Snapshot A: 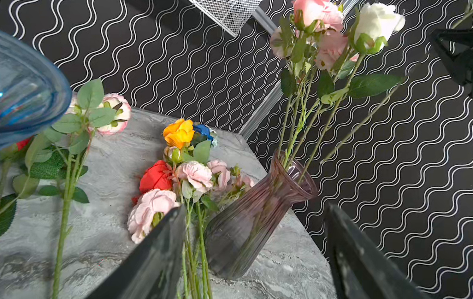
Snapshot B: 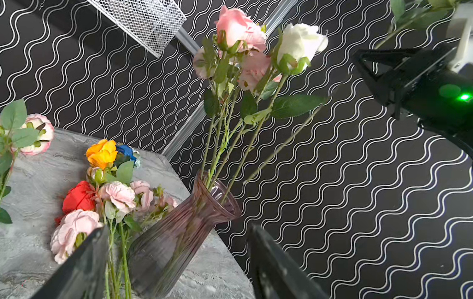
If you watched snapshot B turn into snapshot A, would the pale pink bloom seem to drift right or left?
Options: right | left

right

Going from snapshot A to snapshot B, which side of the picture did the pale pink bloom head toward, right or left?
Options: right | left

left

